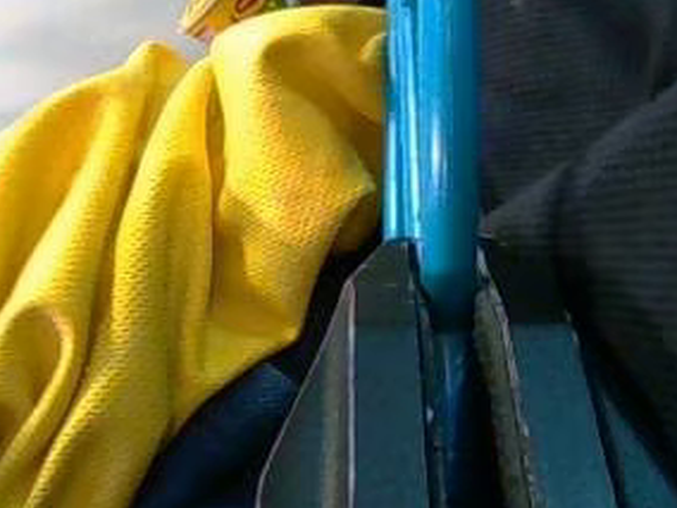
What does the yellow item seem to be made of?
It seems to be made of a soft, textured fabric.

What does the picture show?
A close-up of dark gripper jaws around a shiny blue pole, with draped yellow fabric on the left and dark material on the right.

What's the 3D distance the spot at pixel (435,56) to the spot at (77,294)? Reply in plain English.
Just about 96 mm.

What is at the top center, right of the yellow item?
It is a shiny blue pole or tube.

